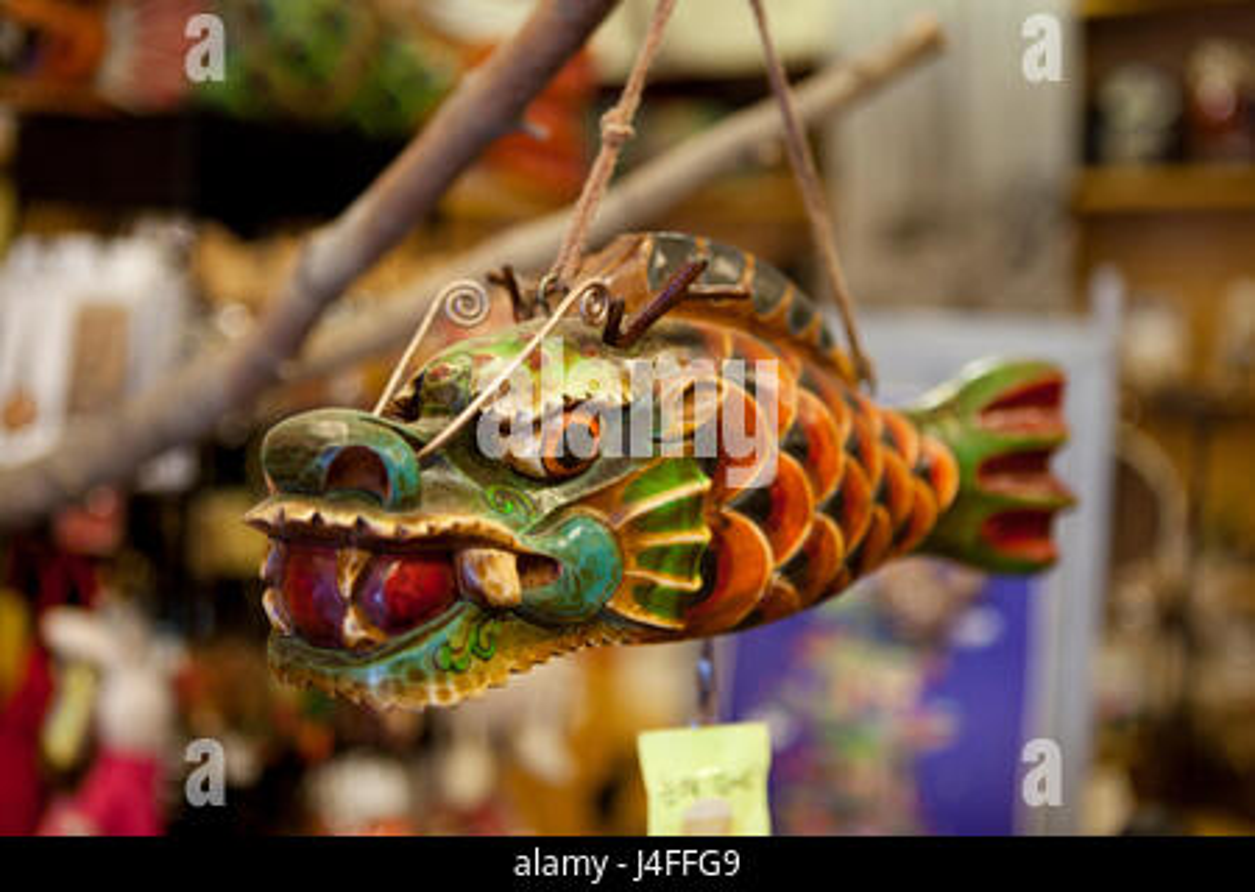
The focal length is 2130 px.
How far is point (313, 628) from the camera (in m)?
0.658
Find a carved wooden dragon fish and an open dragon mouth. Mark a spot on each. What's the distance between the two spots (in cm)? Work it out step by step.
Carved wooden dragon fish: at (628, 514), depth ≈ 68.6 cm
Open dragon mouth: at (383, 570), depth ≈ 65.1 cm
Gap in the image plane ≈ 7.7 cm
Depth gap = 68.6 - 65.1 = 3.5 cm
Straight-line distance = √(gap in the image plane² + depth gap²) = √(7.7² + 3.5²) = 8.5 cm
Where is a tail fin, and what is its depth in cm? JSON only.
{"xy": [999, 464], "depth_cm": 88.5}
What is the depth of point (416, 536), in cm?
64.5
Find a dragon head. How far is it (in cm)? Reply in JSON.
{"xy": [472, 525], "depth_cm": 65.7}
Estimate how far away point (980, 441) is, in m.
0.876
